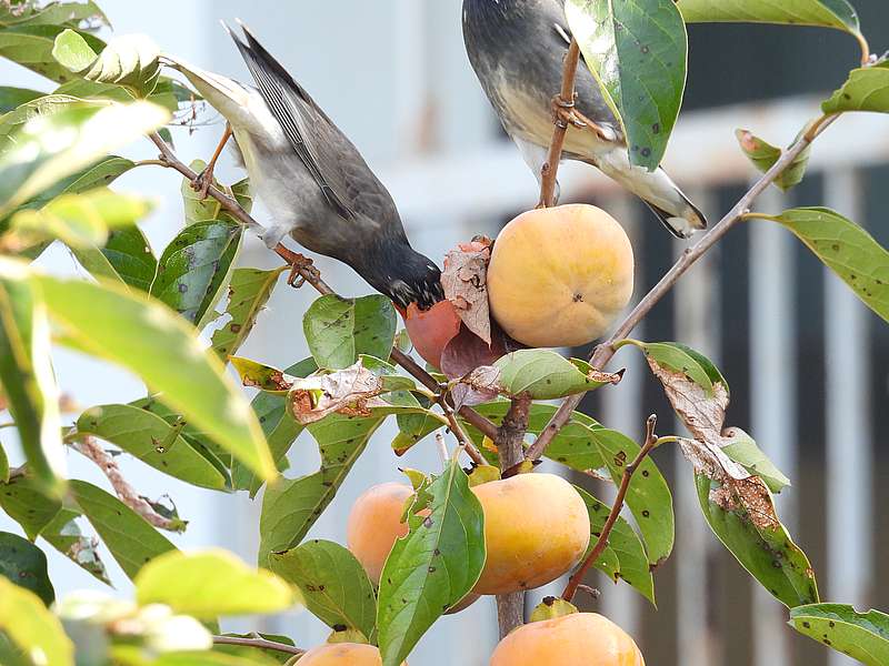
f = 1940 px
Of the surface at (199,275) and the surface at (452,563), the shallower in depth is the surface at (452,563).
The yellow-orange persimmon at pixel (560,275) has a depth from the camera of 94.8 cm.
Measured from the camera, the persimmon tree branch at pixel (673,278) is 99.2 cm away.
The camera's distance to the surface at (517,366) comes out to 90.3 cm.
